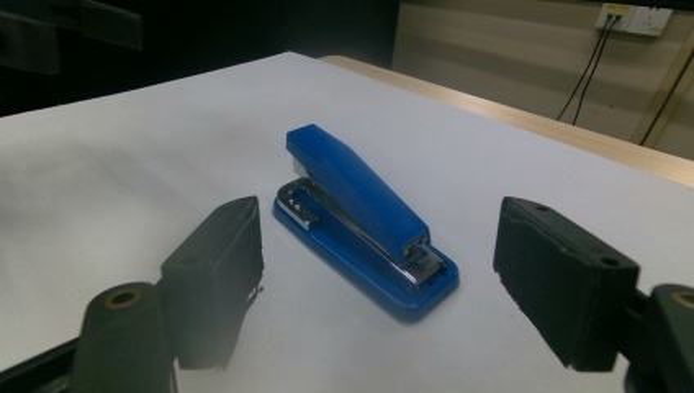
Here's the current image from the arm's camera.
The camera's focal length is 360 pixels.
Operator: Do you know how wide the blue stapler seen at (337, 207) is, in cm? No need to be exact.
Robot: 6 cm
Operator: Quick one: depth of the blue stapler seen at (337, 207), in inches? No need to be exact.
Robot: 9 in
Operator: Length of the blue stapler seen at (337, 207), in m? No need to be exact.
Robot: 0.13 m
